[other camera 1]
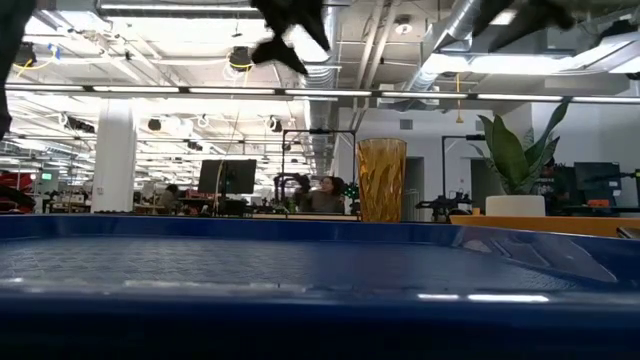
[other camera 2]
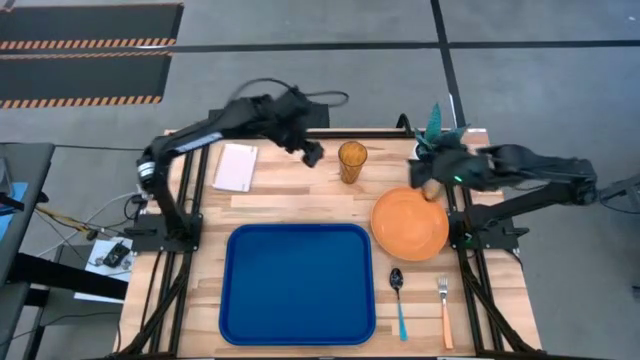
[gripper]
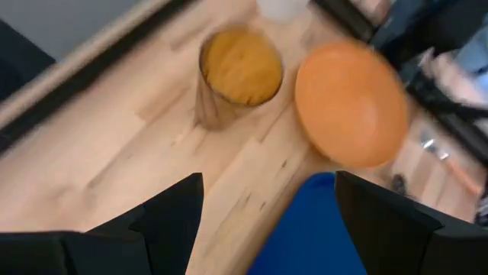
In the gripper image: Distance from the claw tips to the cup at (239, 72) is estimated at 215 millimeters.
